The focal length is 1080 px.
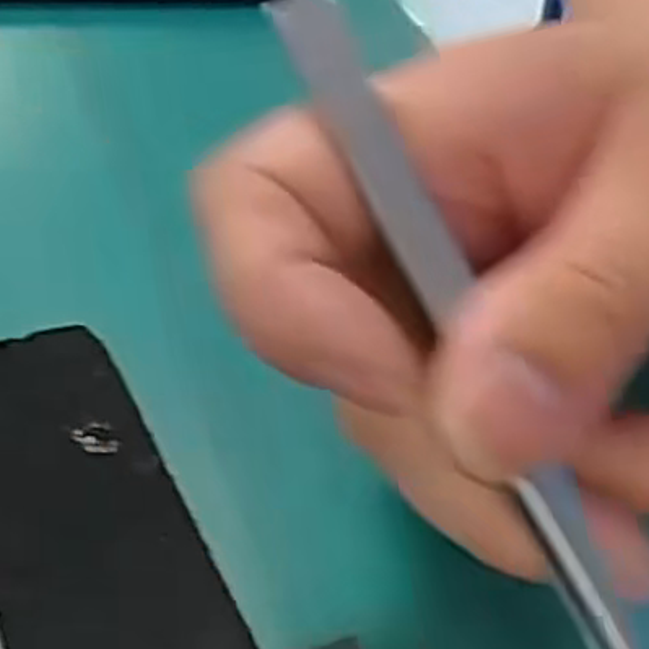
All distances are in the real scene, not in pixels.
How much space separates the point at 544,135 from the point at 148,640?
0.107 meters

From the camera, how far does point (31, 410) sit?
0.718ft

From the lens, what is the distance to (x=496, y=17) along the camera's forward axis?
245.9 cm

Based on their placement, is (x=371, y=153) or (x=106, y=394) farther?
(x=106, y=394)

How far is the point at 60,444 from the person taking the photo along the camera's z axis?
8.44 inches

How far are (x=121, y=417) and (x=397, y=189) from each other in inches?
3.58

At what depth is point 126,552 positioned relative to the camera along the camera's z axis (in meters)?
0.200

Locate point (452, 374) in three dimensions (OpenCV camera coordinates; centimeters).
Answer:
(1.7, 0.6, 14.7)

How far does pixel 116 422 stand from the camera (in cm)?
22.1

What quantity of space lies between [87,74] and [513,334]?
0.802 feet

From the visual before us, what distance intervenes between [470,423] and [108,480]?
9.2cm

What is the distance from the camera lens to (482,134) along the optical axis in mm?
163

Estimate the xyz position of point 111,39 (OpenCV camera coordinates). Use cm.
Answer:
(-7.2, -9.7, 35.6)

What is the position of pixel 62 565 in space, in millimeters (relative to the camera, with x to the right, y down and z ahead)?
(-48, 44, 197)

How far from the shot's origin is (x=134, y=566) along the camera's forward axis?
7.80 inches

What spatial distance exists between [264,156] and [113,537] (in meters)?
0.085

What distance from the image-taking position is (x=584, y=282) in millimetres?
149

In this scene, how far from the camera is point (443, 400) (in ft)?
0.476

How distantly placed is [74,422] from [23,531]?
0.027m
